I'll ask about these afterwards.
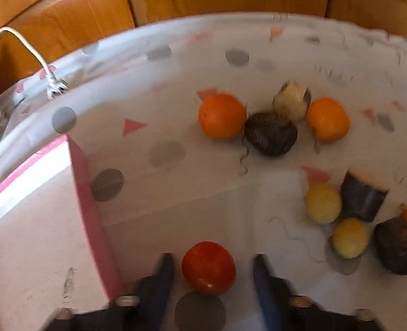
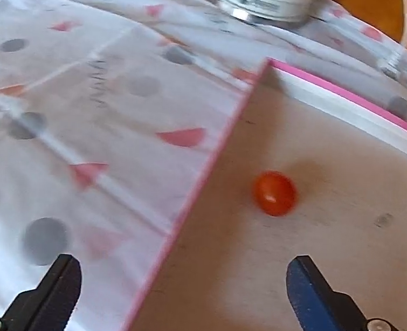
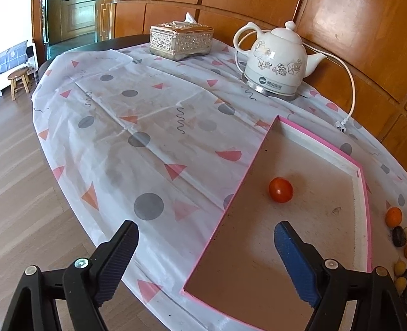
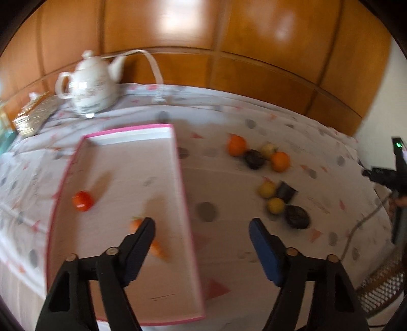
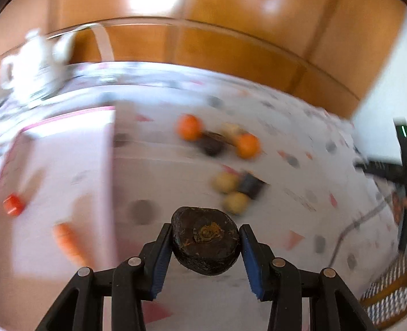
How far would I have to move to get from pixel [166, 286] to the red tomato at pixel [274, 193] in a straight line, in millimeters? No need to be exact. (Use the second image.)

88

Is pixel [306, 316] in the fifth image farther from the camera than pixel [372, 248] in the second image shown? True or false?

False.

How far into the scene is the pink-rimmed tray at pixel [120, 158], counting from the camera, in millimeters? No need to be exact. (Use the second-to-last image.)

248

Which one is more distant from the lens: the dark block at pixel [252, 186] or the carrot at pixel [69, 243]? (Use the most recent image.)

dark block

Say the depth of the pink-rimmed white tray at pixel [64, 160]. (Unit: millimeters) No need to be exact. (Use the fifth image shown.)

190

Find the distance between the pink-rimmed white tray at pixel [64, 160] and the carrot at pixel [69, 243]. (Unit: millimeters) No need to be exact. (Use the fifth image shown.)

128

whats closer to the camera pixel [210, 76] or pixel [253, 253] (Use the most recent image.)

pixel [253, 253]

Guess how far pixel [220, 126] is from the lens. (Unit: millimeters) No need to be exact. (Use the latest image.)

324

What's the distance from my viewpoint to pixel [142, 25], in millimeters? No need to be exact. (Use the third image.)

833

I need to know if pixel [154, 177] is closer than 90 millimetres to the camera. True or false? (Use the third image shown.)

False.

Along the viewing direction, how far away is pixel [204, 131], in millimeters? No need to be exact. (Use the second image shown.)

267

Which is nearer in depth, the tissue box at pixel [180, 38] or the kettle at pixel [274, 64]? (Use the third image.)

kettle

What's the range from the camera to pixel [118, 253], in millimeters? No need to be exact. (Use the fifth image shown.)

143

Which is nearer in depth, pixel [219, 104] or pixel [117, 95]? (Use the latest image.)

pixel [117, 95]

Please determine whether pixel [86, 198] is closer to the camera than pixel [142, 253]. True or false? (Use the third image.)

False.

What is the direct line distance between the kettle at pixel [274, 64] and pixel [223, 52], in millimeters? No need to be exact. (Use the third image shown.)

278

